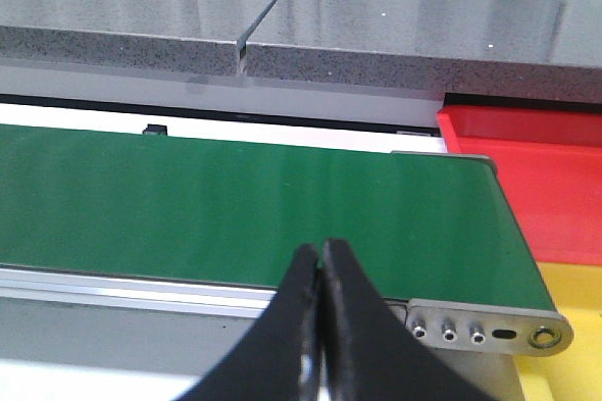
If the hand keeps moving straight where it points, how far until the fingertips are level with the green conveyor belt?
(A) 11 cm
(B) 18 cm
(B) 18 cm
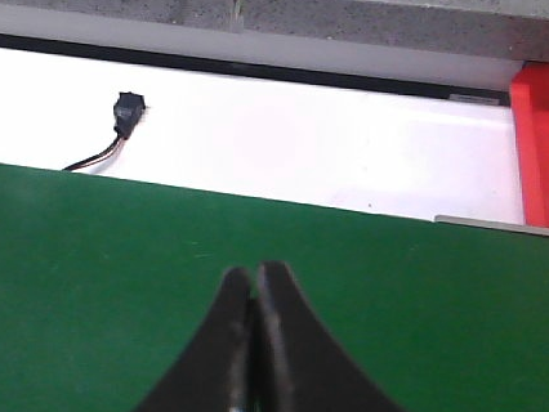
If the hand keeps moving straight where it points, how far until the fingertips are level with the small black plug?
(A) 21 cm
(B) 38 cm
(B) 38 cm
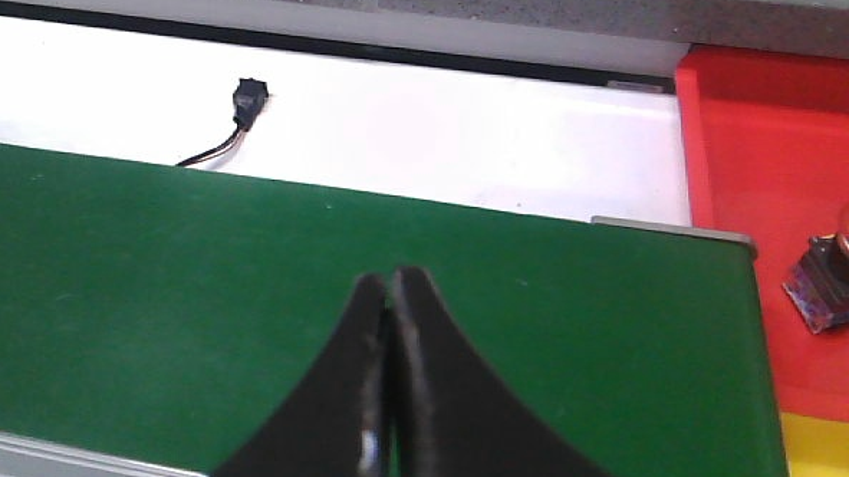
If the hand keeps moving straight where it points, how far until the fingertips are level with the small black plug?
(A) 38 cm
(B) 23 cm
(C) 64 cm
(A) 38 cm
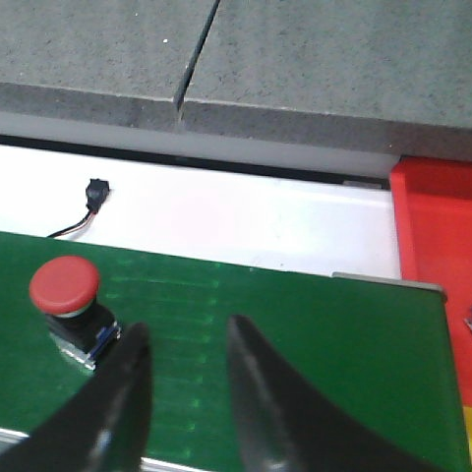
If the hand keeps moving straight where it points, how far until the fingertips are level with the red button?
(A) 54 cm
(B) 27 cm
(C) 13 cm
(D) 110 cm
(C) 13 cm
